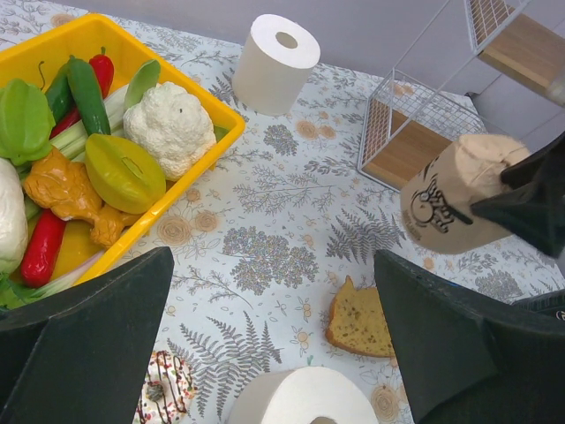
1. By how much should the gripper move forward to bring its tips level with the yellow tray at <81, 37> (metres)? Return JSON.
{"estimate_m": 0.364}
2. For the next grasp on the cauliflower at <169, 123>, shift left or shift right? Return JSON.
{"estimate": "left"}
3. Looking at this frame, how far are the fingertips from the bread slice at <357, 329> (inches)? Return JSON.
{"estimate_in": 12.2}
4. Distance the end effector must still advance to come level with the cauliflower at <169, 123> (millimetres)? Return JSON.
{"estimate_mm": 234}
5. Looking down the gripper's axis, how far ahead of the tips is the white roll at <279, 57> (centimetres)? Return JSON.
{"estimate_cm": 38.9}
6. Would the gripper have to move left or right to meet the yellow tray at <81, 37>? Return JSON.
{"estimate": "left"}
